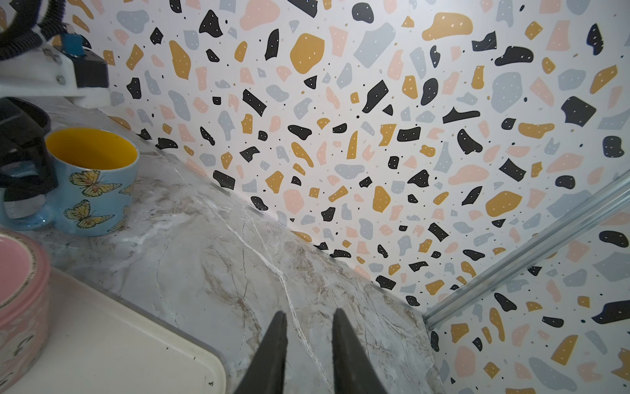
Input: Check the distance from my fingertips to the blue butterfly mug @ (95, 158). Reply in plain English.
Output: From the fingertips, the distance to the blue butterfly mug @ (95, 158) comes to 37.4 centimeters.
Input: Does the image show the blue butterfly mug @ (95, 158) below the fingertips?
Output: No.
